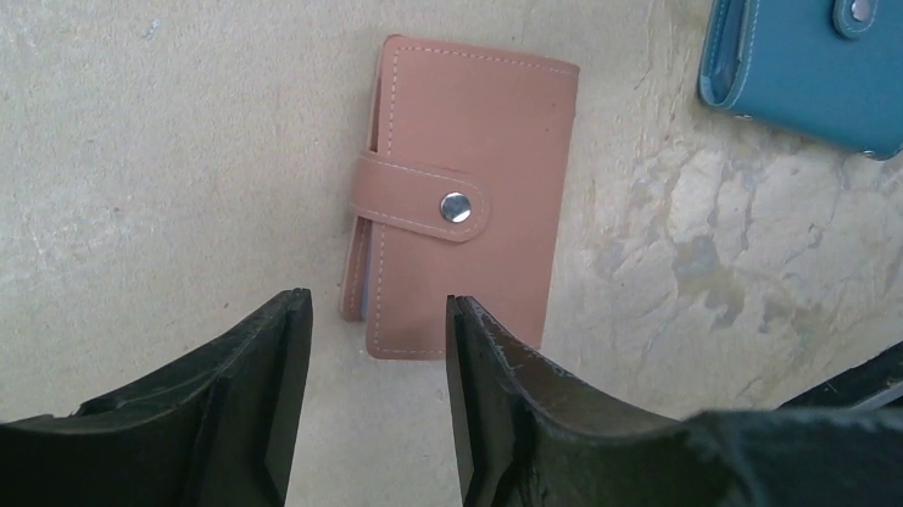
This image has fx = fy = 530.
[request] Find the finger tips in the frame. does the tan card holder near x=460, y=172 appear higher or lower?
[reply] The tan card holder near x=460, y=172 is higher in the frame.
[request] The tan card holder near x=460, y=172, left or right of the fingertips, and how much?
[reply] Probably 1.0 in right.
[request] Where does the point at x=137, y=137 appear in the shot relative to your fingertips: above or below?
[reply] The point at x=137, y=137 appears above the fingertips in the shot.
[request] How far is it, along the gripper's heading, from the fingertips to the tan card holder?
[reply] Roughly 1.7 in.
